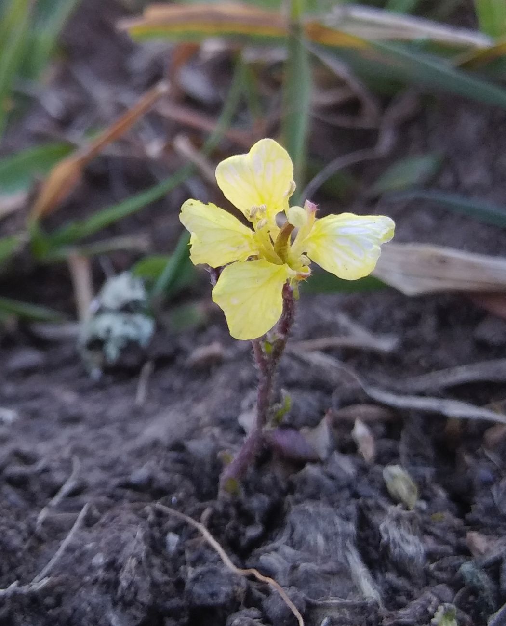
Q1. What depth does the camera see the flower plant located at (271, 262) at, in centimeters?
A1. about 10 cm

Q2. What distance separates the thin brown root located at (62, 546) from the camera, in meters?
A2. about 0.11 m

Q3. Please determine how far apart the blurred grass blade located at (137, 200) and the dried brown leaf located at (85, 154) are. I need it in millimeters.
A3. about 12 mm

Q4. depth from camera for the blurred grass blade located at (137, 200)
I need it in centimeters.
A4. about 15 cm

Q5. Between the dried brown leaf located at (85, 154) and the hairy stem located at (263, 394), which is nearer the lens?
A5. the hairy stem

